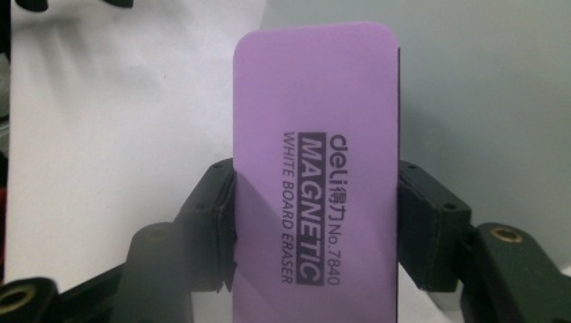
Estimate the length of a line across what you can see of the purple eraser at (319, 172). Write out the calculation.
True size ≈ 4.3 cm
Opposite edges: (238, 172), (397, 173)
Size in the image = √((397 − 238)² + (173 − 172)²) = 159 px
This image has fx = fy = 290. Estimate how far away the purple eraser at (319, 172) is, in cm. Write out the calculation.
Depth = focal length × true size ÷ size in the image = 290 × 4.3 ÷ 159 = 7.8 cm
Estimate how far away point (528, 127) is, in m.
0.095
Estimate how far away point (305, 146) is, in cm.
7.9
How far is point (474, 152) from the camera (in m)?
0.111
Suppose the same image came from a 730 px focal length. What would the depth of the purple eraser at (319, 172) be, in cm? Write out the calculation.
Depth = focal length × true size ÷ size in the image = 730 × 4.3 ÷ 159 = 19.7 cm
